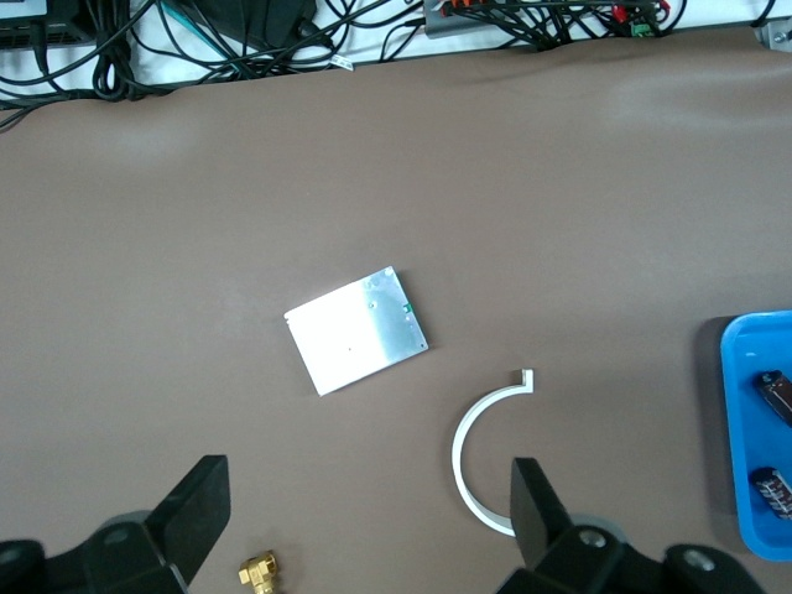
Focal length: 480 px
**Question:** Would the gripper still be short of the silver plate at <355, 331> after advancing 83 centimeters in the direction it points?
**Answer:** No

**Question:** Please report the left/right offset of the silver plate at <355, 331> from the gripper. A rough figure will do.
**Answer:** 4 centimeters to the left

